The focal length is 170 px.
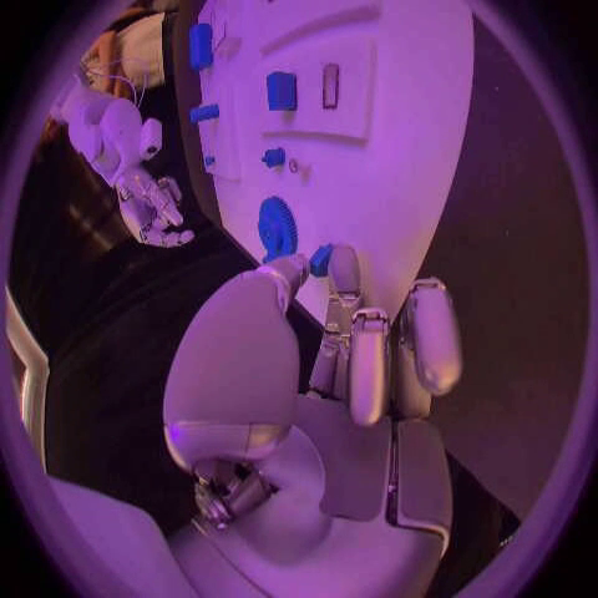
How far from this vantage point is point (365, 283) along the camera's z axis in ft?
0.446

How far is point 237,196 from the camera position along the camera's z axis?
0.783 ft

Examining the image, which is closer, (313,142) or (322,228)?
(313,142)

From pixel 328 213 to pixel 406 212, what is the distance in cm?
6.4

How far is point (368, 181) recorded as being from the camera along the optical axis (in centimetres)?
9.4

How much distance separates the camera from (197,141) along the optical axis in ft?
0.957

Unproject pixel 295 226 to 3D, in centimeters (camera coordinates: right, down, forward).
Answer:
(-0.5, -6.1, 16.8)

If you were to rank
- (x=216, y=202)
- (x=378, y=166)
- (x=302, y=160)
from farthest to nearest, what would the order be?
(x=216, y=202), (x=302, y=160), (x=378, y=166)

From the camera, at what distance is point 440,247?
77mm

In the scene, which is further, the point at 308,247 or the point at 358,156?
the point at 308,247

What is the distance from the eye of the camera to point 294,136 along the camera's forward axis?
11.4 centimetres

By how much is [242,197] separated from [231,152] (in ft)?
0.190

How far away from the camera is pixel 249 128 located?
14.4cm

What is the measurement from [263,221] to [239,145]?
9.2cm

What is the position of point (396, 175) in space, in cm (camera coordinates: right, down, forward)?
(5.7, -5.9, 7.9)

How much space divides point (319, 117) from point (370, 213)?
0.065 metres

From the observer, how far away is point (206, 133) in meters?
0.204

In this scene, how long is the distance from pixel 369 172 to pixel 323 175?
0.128 ft

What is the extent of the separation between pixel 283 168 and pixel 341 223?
2.91 inches

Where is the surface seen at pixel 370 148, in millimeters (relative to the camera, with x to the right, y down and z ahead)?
(43, -74, 81)

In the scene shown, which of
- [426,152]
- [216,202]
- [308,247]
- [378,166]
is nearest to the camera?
[426,152]

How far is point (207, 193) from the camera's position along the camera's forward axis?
0.367 m

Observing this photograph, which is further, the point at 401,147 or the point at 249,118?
the point at 249,118
